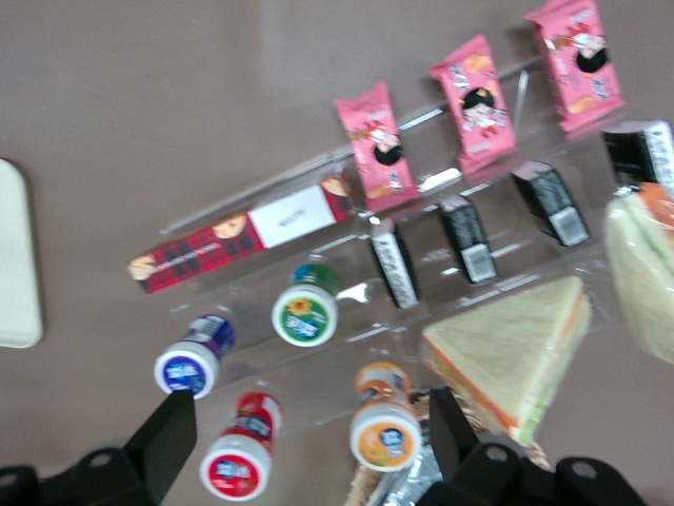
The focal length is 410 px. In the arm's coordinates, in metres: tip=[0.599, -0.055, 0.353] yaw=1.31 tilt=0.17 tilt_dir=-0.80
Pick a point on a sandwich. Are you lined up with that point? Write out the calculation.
Sandwich: at (503, 352)
Going straight down, the gripper lands at: (358, 223)
Offset right in the image ≈ 0.120 m
Offset up in the image ≈ -0.065 m
Image right, in the arm's axes = (cos(yaw), sin(yaw)) = (cos(1.31), sin(1.31)) = (0.258, 0.966)
Image up, in the arm's axes = (-sin(yaw), cos(yaw)) = (-0.966, 0.258)
Move = offset right × image right + offset up × image up = 0.120 × (0.258, 0.966) + (-0.065) × (-0.966, 0.258) = (0.094, 0.099) m
New position = tip + move = (0.599, -0.055) + (0.094, 0.099) = (0.693, 0.044) m
Length of the move = √(0.094² + 0.099²) = 0.137 m
Lined up (within 0.02 m)? 0.137 ≥ 0.02, so no
